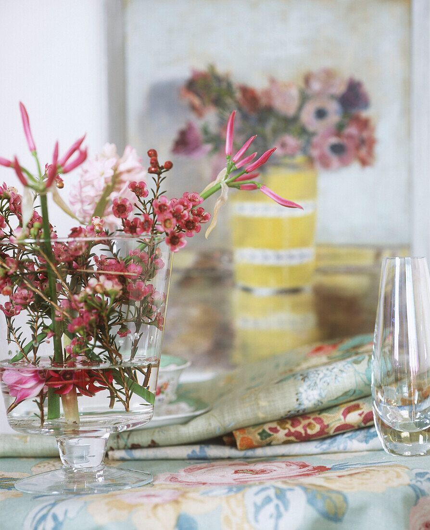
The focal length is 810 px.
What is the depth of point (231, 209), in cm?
94.0
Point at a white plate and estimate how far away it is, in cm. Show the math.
Position in the image: (177, 412)
Edge pixels: (139, 428), (207, 403)
Apparent size = √((207 - 139)² + (428 - 403)²) = 72 px
Actual size ≈ 5.9 cm
Distance = focal length · actual size / apparent size = 810 · 5.9 / 72 = 66.4 cm
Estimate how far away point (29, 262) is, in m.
0.510
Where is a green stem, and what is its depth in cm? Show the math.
Position in the image: (53, 298)
Edge pixels: (45, 195), (56, 417)
Apparent size = √((56 - 45)² + (417 - 195)²) = 222 px
Actual size ≈ 14.0 cm
Distance = focal length · actual size / apparent size = 810 · 14.0 / 222 = 51.1 cm
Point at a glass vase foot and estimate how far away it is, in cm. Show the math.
Position in the image: (83, 481)
Edge pixels: (15, 485), (151, 477)
Apparent size = √((151 - 15)² + (485 - 477)²) = 136 px
Actual size ≈ 9.0 cm
Distance = focal length · actual size / apparent size = 810 · 9.0 / 136 = 53.6 cm
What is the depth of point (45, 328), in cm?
51.1
